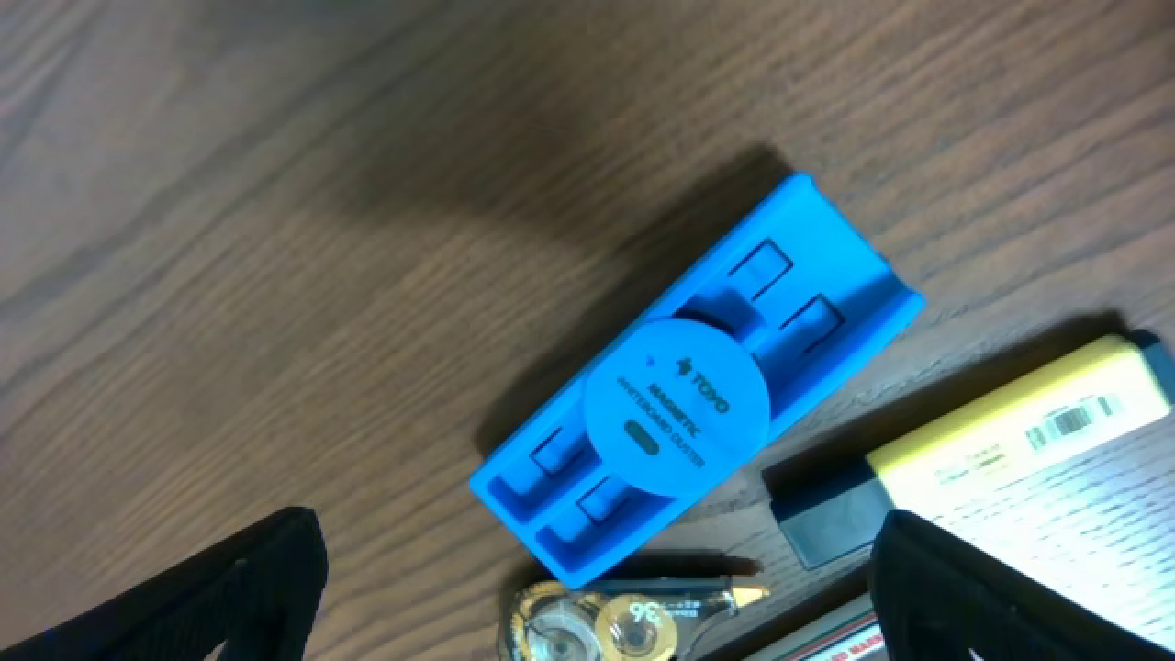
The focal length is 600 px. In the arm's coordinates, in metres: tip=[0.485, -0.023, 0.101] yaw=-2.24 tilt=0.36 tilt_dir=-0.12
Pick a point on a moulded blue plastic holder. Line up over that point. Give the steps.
Moulded blue plastic holder: pixel (790, 305)
Spot straight below the gripper: (643, 406)
Error right in the picture ~ 0.041 m
Error up in the picture ~ 0.031 m
Picture right, in the arm's axes = (cos(yaw), sin(yaw)) = (cos(-2.24), sin(-2.24)) = (-0.620, -0.784)
Picture up, in the arm's axes = (-sin(yaw), cos(yaw)) = (0.784, -0.620)
Move = error right * picture right + error up * picture up = 0.041 * (-0.620, -0.784) + 0.031 * (0.784, -0.620) = (-0.001, -0.051) m
Target = tip + move = (0.485, -0.023) + (-0.001, -0.051) = (0.484, -0.074) m
Distance to move = sqrt((-0.001)**2 + (-0.051)**2) = 0.051 m
Lined up before the move (within 0.02 m)? 0.051 >= 0.02, so no
